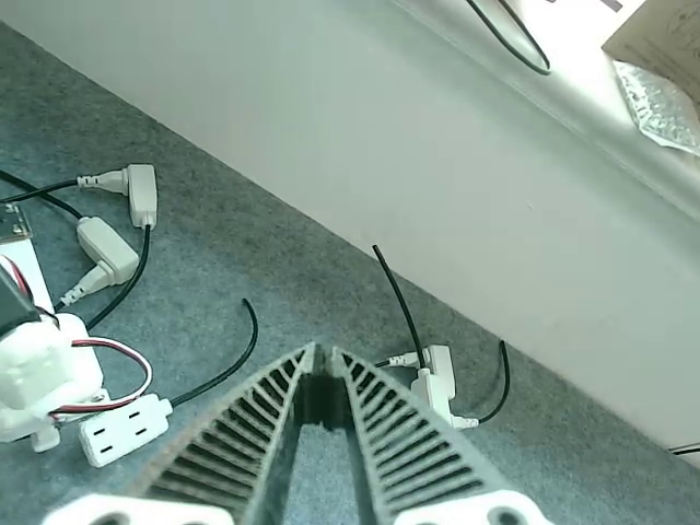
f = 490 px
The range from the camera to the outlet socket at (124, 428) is 12.8 inches.
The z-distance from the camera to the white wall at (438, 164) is 16.3 inches.
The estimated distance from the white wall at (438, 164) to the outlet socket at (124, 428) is 12.0 inches.
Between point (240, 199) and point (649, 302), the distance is 15.4 inches.
